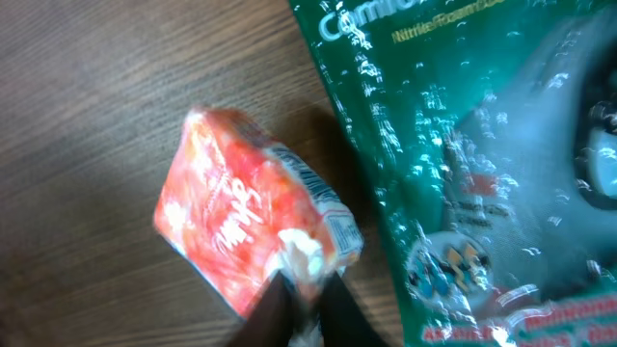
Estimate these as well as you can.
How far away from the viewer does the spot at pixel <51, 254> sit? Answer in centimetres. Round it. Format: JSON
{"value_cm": 19}
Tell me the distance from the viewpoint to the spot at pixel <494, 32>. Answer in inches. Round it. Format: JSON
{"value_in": 4}
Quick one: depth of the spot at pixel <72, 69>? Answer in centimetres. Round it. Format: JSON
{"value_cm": 17}
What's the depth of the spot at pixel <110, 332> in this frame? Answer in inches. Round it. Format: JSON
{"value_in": 8}
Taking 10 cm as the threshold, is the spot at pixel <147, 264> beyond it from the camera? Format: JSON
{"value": true}
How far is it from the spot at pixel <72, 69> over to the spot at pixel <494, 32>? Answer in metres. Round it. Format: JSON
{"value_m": 0.20}
